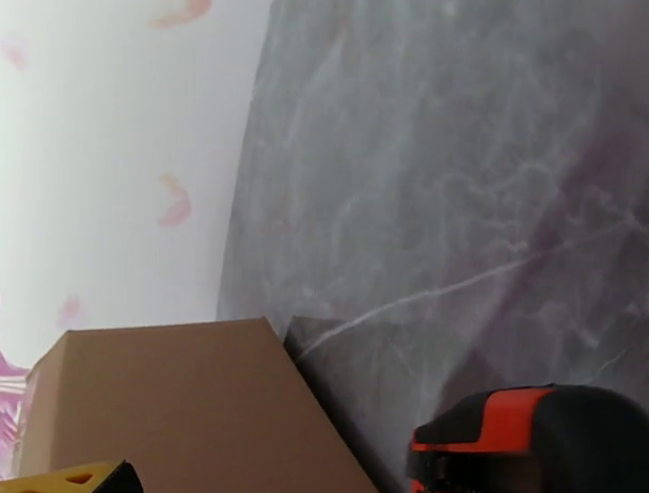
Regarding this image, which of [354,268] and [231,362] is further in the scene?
[231,362]

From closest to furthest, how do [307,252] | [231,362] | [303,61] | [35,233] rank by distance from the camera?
[231,362], [307,252], [303,61], [35,233]

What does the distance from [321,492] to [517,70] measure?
202 mm

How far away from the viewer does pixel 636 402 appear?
0.321ft

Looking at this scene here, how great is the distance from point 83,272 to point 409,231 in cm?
44.9

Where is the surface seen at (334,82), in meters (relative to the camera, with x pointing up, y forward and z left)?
(0.111, 0.292, -0.007)

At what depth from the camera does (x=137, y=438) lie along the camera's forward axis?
0.204m

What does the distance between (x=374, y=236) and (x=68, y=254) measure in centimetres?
41.8

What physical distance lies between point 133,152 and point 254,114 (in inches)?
5.63

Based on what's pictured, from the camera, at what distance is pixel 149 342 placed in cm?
29.4

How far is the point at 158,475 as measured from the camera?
0.182m

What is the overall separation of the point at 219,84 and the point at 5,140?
0.853ft

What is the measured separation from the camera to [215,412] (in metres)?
0.237

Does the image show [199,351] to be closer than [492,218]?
No

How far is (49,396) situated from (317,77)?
11.34 inches

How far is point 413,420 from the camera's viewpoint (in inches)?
7.74

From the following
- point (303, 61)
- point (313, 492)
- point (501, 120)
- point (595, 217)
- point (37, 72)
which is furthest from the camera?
point (37, 72)

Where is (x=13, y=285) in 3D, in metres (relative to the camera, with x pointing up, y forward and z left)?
(-0.044, 0.469, 0.400)

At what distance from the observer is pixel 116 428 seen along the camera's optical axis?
0.678 ft

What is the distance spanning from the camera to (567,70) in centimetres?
12.7

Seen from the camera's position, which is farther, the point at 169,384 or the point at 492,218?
the point at 169,384

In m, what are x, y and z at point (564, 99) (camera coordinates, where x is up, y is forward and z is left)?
(0.050, 0.129, -0.080)

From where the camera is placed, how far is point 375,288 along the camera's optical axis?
23.5 centimetres
